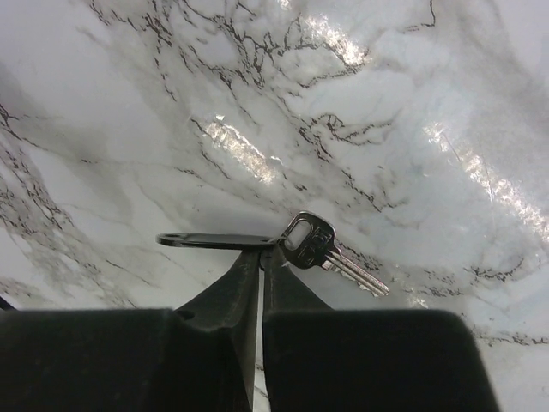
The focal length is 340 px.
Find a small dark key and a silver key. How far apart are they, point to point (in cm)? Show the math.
Small dark key: pixel (229, 242), depth ≈ 14.3 cm
Silver key: pixel (315, 251), depth ≈ 14.8 cm
Offset across the image ≈ 3.7 cm
Depth offset = 14.8 - 14.3 = 0.5 cm
Straight-line distance = √(offset across the image² + depth offset²) = √(3.7² + 0.5²) = 3.7 cm
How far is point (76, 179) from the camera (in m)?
0.163
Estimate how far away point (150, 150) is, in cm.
15.1
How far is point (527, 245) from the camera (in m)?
0.131
